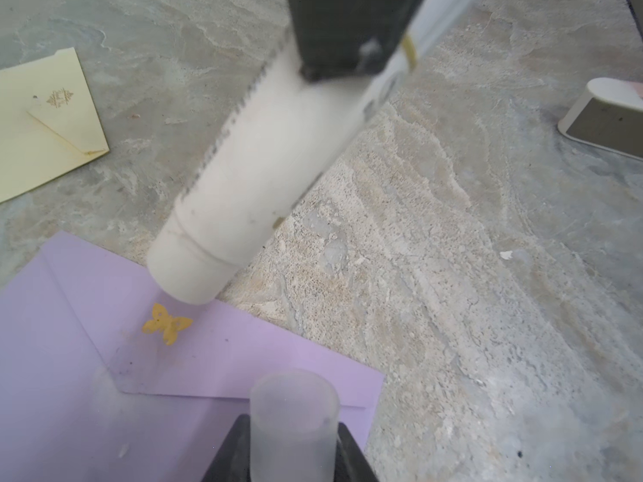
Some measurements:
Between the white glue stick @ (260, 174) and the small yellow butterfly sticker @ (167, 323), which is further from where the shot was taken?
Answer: The small yellow butterfly sticker
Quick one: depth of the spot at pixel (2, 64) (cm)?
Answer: 31.5 centimeters
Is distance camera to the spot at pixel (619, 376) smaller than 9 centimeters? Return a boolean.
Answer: False
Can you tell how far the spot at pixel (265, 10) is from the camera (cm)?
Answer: 36.6 centimeters
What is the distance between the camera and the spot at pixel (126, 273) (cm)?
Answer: 16.1 centimeters
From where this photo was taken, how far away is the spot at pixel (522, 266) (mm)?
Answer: 171 millimeters
